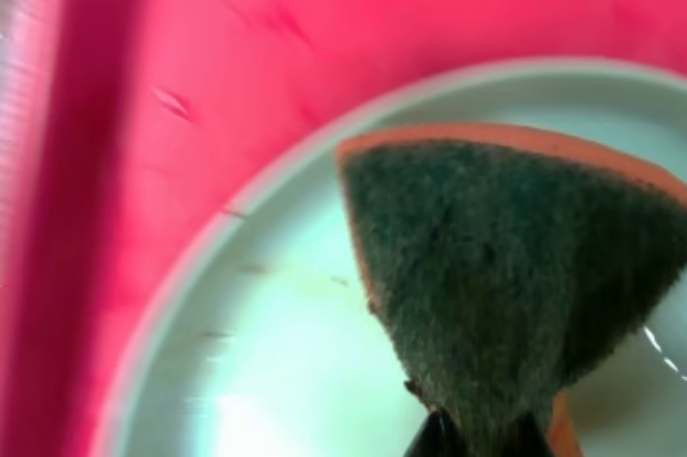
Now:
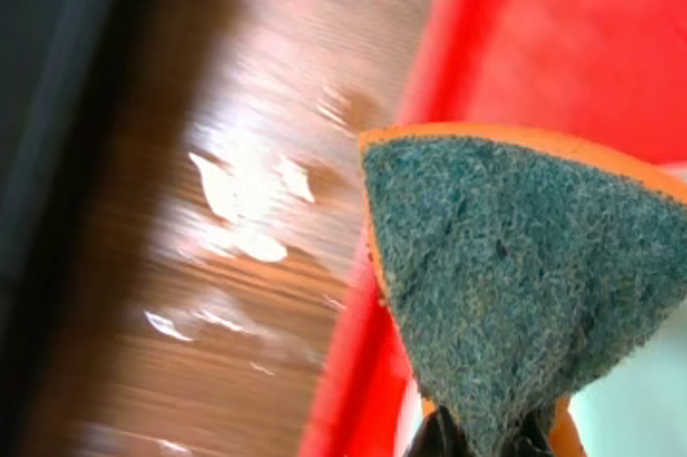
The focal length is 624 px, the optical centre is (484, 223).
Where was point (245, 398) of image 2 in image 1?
out of view
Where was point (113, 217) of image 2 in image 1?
out of view
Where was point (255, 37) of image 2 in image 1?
out of view
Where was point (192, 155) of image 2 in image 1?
out of view
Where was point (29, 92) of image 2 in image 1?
out of view
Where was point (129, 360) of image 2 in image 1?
out of view
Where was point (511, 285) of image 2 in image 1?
moved
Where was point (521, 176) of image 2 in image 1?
moved
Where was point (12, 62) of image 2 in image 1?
out of view
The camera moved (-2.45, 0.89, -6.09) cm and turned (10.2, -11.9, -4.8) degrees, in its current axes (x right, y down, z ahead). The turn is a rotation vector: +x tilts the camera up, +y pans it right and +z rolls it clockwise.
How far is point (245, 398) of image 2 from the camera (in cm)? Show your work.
Same point in image 1: out of view, so can't triangulate
Depth ~ 20.3 cm
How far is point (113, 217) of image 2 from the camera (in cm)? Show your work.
Same point in image 1: out of view, so can't triangulate
Depth ~ 20.3 cm
